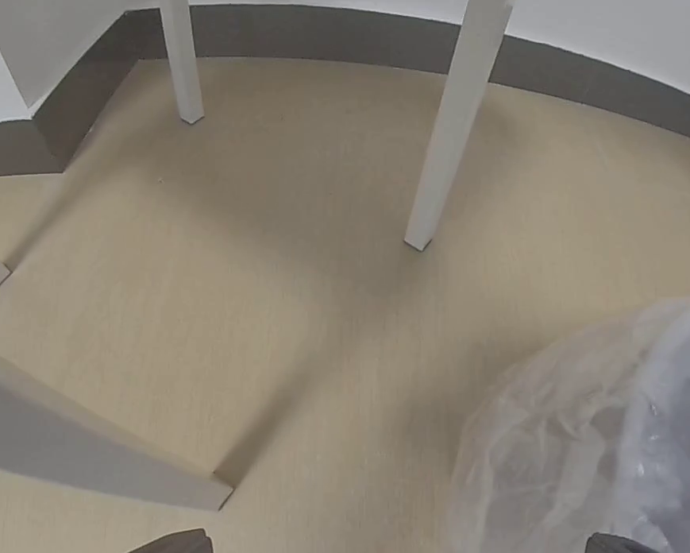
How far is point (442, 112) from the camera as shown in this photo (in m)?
0.319

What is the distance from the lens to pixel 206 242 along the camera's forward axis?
45.2cm

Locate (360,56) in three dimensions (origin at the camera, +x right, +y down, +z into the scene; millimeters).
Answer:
(19, -372, 660)

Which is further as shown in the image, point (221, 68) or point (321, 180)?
point (221, 68)

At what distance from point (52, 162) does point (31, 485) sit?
1.325 ft

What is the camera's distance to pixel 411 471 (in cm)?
32.6

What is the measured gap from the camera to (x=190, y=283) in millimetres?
423

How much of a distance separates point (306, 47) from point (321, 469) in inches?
25.12

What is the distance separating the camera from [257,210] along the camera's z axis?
0.481m

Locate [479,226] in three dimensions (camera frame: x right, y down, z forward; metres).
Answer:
(0.163, -0.064, 0.486)

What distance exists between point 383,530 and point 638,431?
0.250 metres

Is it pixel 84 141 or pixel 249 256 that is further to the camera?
pixel 84 141

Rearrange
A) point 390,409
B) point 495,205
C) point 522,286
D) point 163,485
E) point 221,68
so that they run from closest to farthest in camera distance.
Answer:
point 163,485 → point 390,409 → point 522,286 → point 495,205 → point 221,68

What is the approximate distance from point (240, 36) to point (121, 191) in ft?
1.109

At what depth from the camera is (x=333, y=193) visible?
0.501 meters

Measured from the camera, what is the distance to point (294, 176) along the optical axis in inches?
20.20

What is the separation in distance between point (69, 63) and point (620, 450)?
70.0cm

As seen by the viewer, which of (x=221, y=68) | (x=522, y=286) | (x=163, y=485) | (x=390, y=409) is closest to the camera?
(x=163, y=485)

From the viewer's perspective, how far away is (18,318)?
15.39 inches

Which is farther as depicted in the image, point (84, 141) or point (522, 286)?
point (84, 141)

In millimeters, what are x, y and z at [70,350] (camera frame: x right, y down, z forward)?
(-281, 67, 374)

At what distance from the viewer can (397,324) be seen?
16.00 inches

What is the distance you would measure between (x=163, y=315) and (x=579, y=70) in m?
0.751
